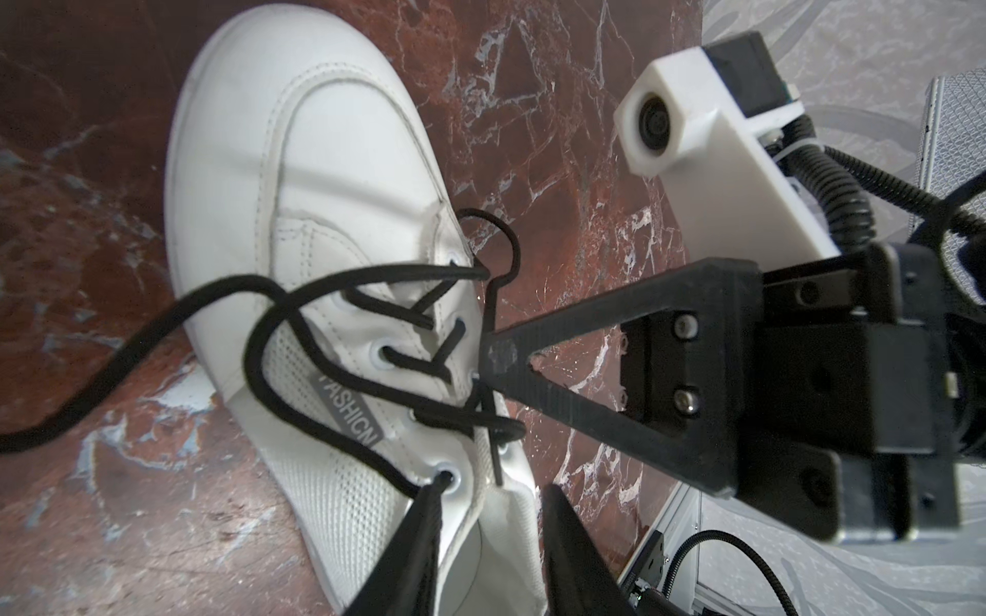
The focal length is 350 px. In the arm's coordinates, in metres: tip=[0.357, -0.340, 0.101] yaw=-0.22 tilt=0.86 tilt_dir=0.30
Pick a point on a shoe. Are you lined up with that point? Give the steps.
Shoe: at (306, 187)
Spot straight below the gripper: (456, 486)
Offset right in the image ≈ -0.029 m
Offset up in the image ≈ 0.082 m
Image right, in the arm's axes = (cos(yaw), sin(yaw)) = (cos(-0.22), sin(-0.22)) = (0.976, -0.218)
Image up, in the arm's axes = (-sin(yaw), cos(yaw)) = (0.218, 0.976)
Move = offset right · image right + offset up · image up = -0.029 · (0.976, -0.218) + 0.082 · (0.218, 0.976) = (-0.010, 0.086) m
Target = tip + move = (0.357, -0.340) + (-0.010, 0.086) = (0.347, -0.254) m
Length of the move = √((-0.010)² + 0.086²) = 0.087 m
Lined up (within 0.02 m)? 0.087 ≥ 0.02, so no
